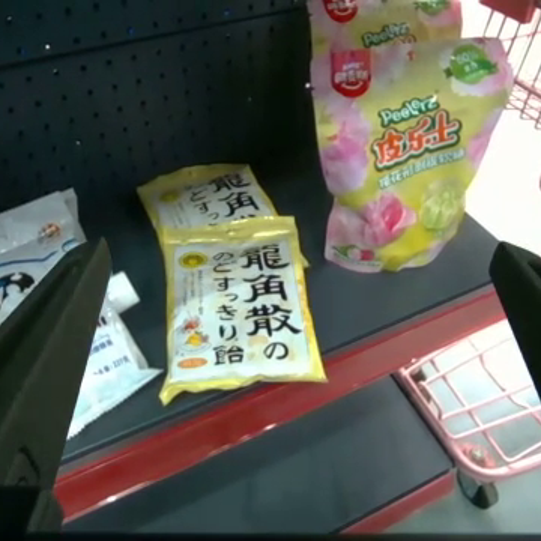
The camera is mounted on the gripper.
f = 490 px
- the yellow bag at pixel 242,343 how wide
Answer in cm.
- Around 12.3 cm.
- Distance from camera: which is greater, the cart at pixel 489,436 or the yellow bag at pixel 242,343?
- The cart.
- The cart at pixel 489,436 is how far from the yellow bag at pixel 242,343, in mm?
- Around 588 mm.
